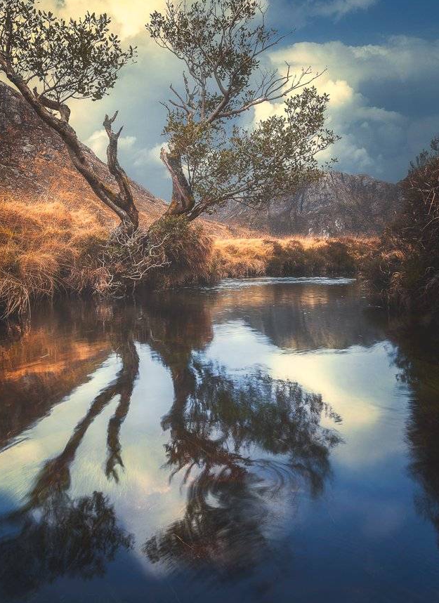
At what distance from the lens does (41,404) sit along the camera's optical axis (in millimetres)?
5889

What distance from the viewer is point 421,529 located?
3.38 metres

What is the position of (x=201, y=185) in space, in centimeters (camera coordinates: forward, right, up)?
(1818, -79, 522)

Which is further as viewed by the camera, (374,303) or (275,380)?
(374,303)

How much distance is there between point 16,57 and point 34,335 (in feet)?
33.7

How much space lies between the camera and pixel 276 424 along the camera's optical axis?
5393 mm

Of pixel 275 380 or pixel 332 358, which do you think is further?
pixel 332 358

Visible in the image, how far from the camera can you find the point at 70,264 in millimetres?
15962

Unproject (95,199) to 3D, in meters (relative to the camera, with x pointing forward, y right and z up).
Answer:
(34.89, -10.81, 8.89)

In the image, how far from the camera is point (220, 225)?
55.9m

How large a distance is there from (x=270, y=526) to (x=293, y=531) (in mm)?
174

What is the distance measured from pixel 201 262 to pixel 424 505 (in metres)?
18.1

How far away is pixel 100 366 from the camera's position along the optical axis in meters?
7.92

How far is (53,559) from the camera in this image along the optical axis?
3.01 m

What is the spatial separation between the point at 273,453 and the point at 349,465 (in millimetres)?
758

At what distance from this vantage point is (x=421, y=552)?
3.13m

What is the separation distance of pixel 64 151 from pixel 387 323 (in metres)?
37.8

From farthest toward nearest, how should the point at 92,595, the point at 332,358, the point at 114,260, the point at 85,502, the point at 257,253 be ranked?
the point at 257,253 → the point at 114,260 → the point at 332,358 → the point at 85,502 → the point at 92,595

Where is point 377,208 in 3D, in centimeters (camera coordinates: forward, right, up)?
(7898, 2984, 1779)

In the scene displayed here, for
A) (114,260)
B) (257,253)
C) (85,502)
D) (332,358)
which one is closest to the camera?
(85,502)

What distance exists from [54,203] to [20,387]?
1297cm

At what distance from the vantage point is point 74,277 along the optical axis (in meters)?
16.2

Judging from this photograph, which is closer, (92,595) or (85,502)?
(92,595)
